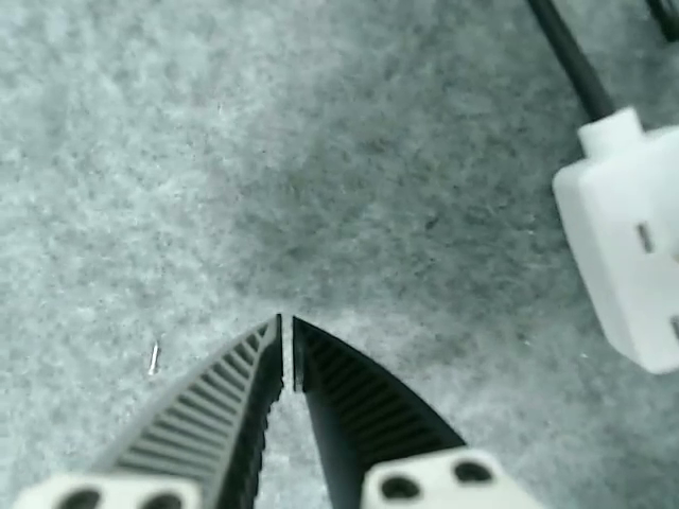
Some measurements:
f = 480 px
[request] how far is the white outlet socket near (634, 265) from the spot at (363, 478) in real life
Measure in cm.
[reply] 6.7 centimetres
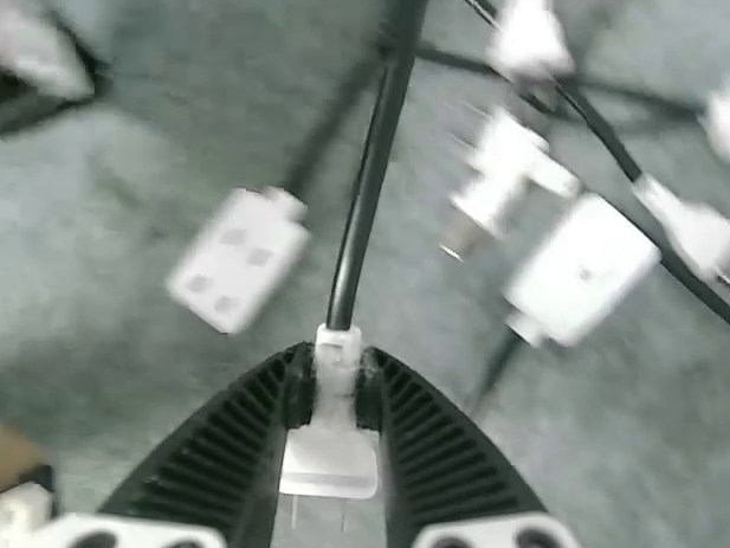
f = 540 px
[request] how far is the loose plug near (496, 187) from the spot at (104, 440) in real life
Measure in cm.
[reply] 19.5 centimetres
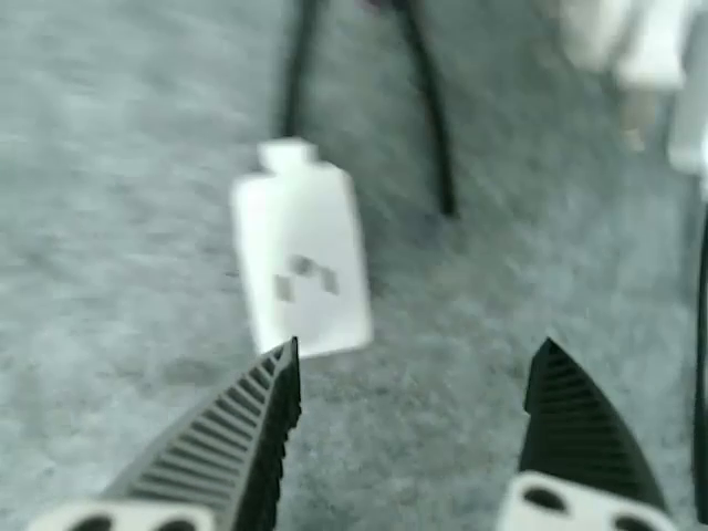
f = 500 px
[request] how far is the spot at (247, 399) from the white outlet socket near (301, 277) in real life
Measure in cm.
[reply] 4.3 centimetres
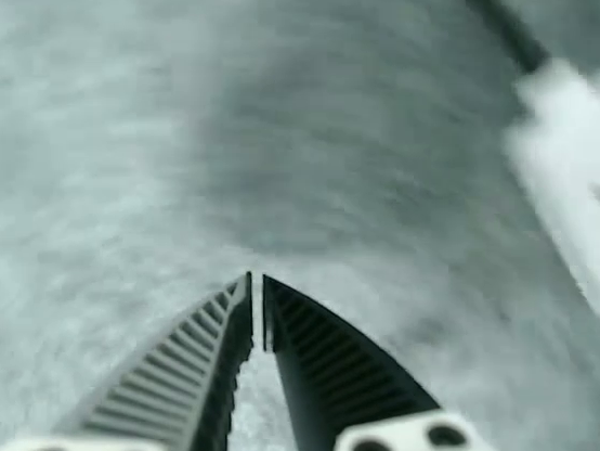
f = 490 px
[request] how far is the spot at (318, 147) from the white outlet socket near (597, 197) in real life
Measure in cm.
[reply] 6.0 centimetres
